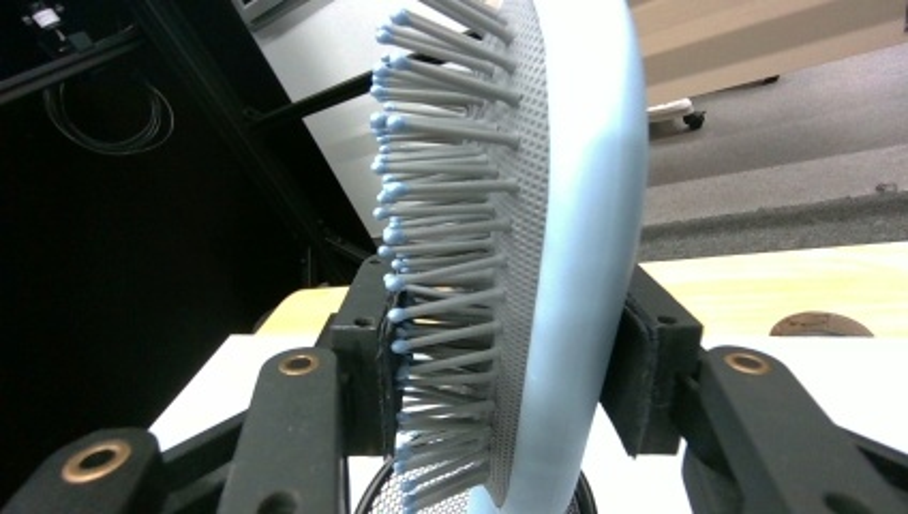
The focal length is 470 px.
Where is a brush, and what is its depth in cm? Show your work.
Location: (508, 125)
Edge pixels: (384, 257), (632, 257)
Apparent span = 632 - 384 = 248 px
True span ≈ 4.3 cm
Depth = focal length · true span / apparent span = 470 · 4.3 / 248 = 8.1 cm
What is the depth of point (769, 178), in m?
1.28
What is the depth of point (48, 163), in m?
1.07
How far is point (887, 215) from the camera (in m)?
1.05
